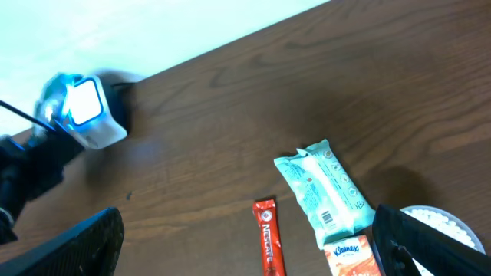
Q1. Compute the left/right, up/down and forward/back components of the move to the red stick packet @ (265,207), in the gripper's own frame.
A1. 3.1 cm right, 17.5 cm down, 21.8 cm forward.

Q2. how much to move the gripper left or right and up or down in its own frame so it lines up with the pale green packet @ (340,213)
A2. 12.4 cm right, 15.1 cm down.

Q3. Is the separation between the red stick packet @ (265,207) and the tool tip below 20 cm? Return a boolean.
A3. False

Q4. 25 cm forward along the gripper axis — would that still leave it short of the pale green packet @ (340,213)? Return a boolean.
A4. False

